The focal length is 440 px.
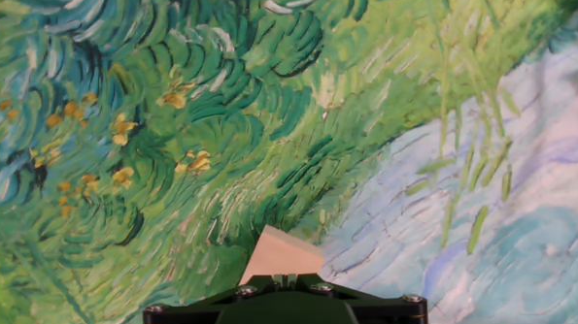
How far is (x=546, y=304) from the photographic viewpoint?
439mm

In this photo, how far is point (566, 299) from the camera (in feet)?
1.440

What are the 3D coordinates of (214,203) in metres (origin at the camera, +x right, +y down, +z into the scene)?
(-0.076, 0.042, 0.444)

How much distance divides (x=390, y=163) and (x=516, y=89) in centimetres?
14.6

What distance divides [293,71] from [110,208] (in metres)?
0.231

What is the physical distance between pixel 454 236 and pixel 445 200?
3.7cm

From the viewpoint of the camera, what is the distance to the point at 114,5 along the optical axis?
44.6 centimetres

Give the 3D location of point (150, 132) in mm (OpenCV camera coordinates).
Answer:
(-140, -30, 445)

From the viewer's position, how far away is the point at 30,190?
44.3 cm

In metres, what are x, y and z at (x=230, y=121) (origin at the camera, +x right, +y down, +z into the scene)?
(-0.059, -0.041, 0.446)

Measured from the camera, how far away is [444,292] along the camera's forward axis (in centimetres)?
44.1

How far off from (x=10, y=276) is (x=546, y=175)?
55.0cm

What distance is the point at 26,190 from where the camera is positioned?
1.455ft

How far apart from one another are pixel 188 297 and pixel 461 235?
0.283 metres

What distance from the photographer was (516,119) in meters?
0.443

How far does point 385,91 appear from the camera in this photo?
0.445 metres

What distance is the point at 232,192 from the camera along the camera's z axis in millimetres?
444

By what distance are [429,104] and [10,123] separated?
0.424 metres
